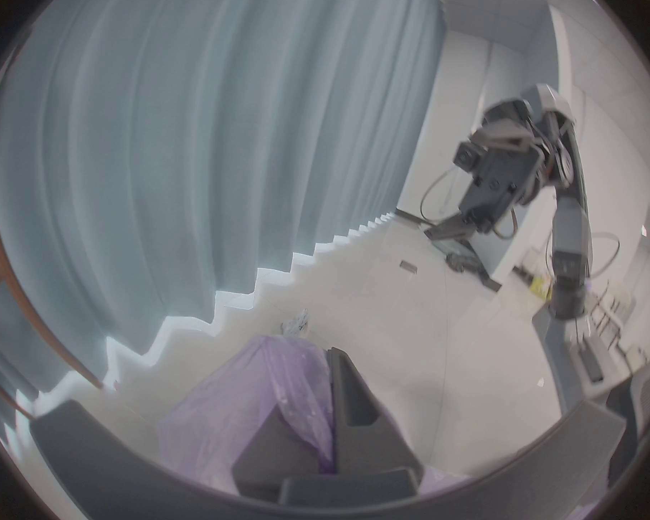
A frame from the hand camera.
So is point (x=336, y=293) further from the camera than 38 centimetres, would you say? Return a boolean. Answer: True
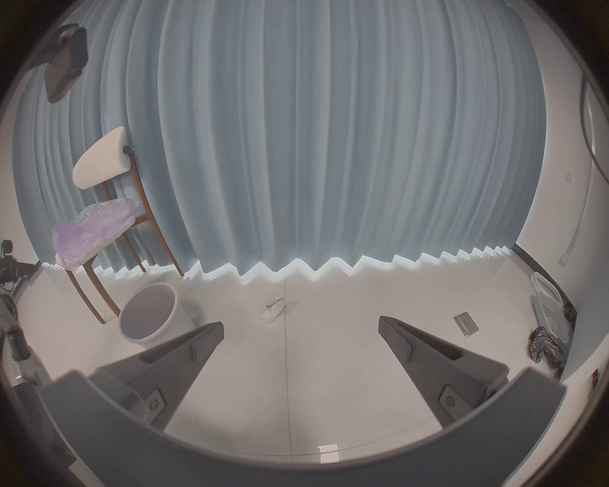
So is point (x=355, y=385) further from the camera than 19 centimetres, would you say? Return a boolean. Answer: True
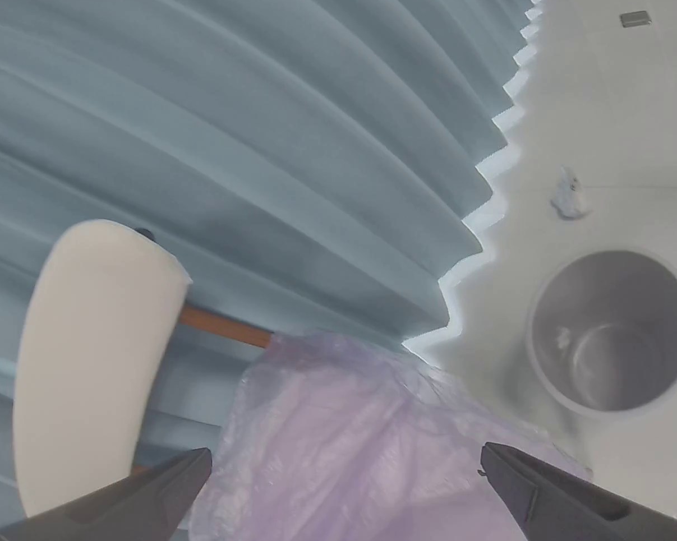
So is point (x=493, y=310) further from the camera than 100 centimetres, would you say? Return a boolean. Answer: False
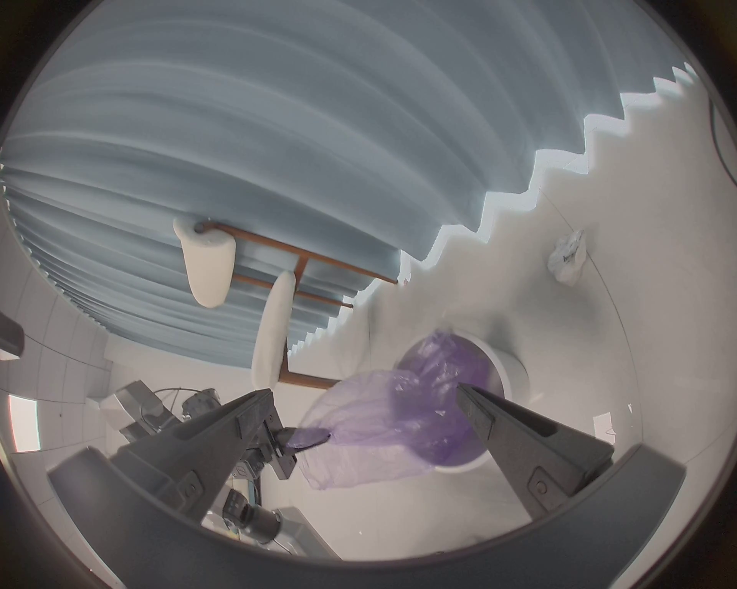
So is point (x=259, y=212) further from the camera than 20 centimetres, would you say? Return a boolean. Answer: True
